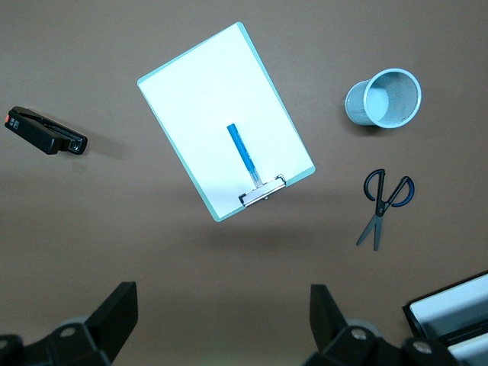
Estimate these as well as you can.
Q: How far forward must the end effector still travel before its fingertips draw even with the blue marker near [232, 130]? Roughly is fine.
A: About 0.40 m.
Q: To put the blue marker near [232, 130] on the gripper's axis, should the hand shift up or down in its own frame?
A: Up.
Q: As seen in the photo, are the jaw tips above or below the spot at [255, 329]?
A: Above.
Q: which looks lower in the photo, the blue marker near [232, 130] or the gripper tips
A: The gripper tips.
